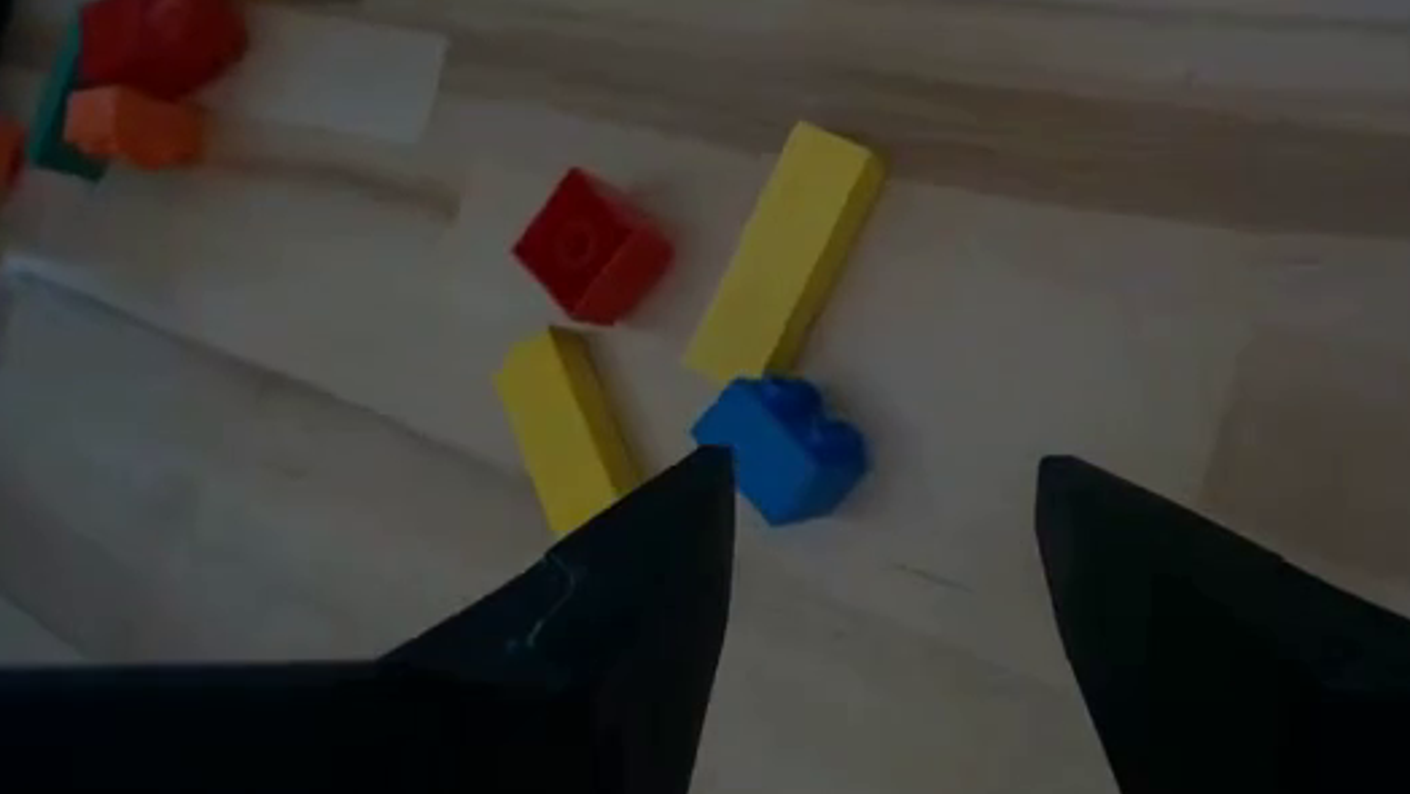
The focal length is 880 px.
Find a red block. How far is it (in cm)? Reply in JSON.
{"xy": [590, 246], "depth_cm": 24.3}
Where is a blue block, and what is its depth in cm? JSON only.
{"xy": [784, 445], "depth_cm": 20.1}
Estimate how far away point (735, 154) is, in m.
0.253
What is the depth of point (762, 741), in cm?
23.0
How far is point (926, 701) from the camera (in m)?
0.214
